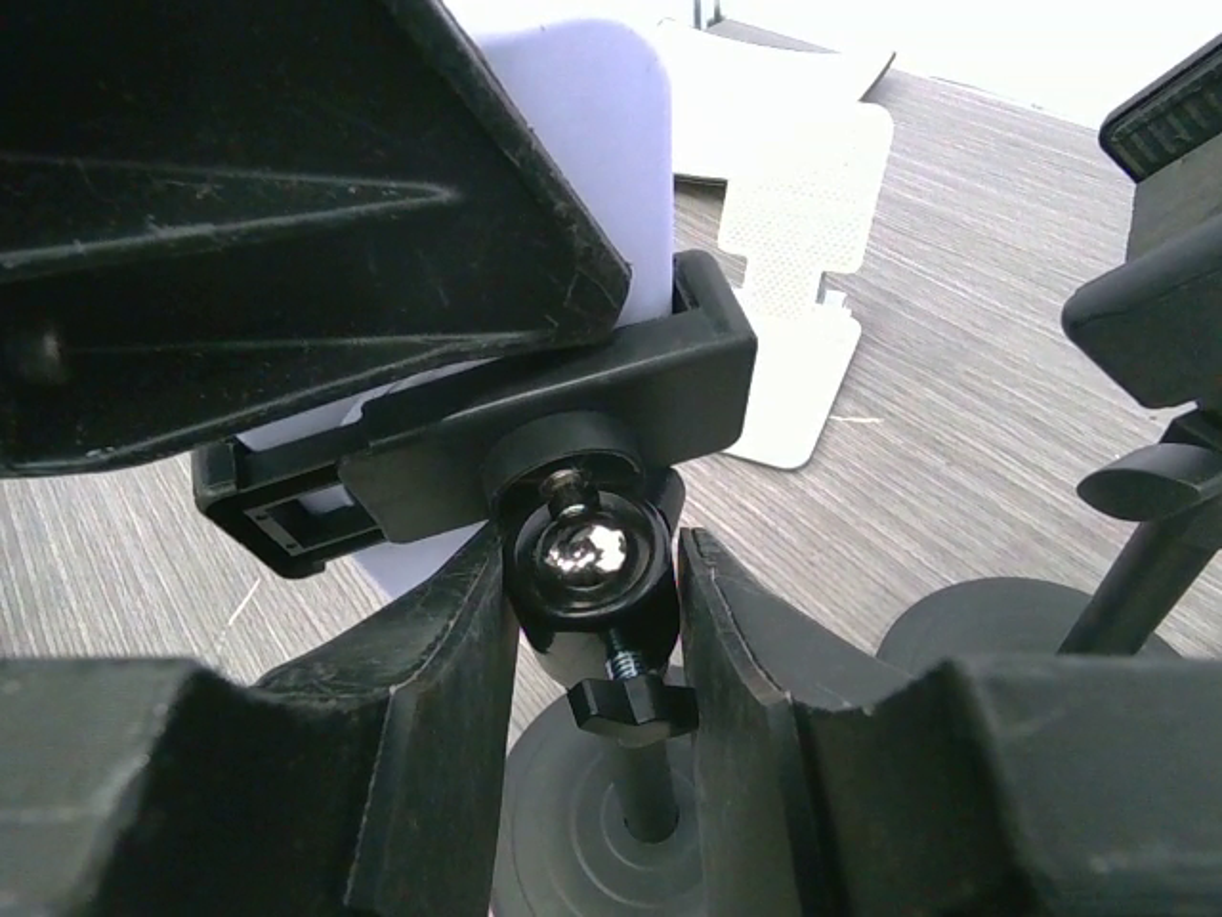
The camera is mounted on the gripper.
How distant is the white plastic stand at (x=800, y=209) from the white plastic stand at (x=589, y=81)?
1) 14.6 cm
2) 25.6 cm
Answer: 2) 25.6 cm
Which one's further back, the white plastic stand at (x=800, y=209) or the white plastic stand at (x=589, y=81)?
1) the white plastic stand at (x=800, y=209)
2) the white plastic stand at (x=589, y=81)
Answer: 1) the white plastic stand at (x=800, y=209)
